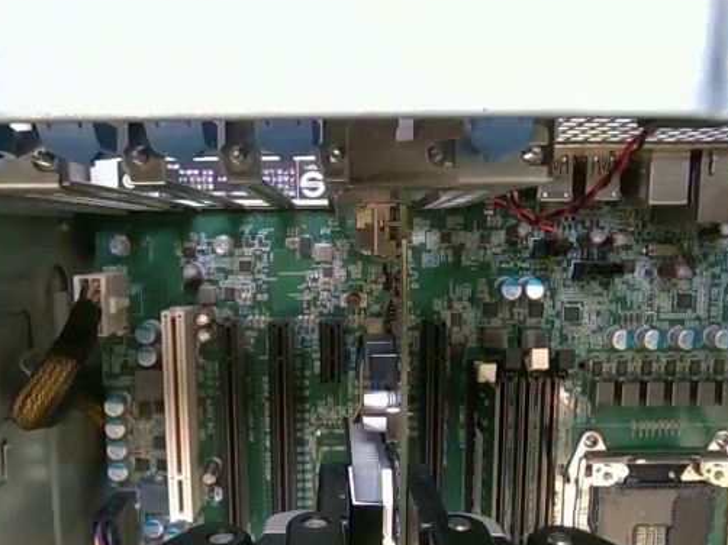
Tell me the distance from the camera to the gpu located at x=377, y=445. I need it in mm. Answer in a sentence.

The gpu located at x=377, y=445 sits about 147 mm away.

So how far away from us is the empty CPU socket located at x=659, y=499 in this picture (mm)? Tell me briefly.

Roughly 240 mm.

How far is it from the empty CPU socket located at x=659, y=499 over to point x=155, y=41 (mm)? Tell me briefly.

Roughly 257 mm in a straight line.

Given point x=670, y=5 and point x=52, y=515, return the one closer to the camera. Tell me briefly.

Going with point x=670, y=5.

What's the depth to point x=646, y=183 (mm)? Tell me briefly.

Roughly 208 mm.

Tell me which of point x=70, y=267 and point x=280, y=16 sits nearer to the lens. Answer in a sentence.

Point x=280, y=16 is the nearer one.

Between point x=280, y=16 and the gpu located at x=377, y=445, how far is it (mm)? Tell me briefly.

107 mm or so.

how far point x=70, y=267 from point x=670, y=5
I need it in mm. Tell me briefly.

Close to 210 mm.

